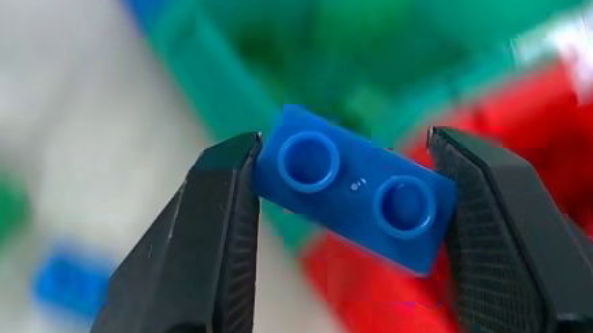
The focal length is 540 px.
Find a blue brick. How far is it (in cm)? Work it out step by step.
Position in the image: (355, 204)
Opposite edges: (263, 142), (446, 233)
Span in the image = sqrt((446 - 263)^2 + (233 - 142)^2) = 204 px
Physical span: about 3.3 cm
Distance = focal length * physical span / span in the image = 540 * 3.3 / 204 = 8.7 cm
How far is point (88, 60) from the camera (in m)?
0.268
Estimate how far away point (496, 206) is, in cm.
7.0
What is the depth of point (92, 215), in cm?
21.5
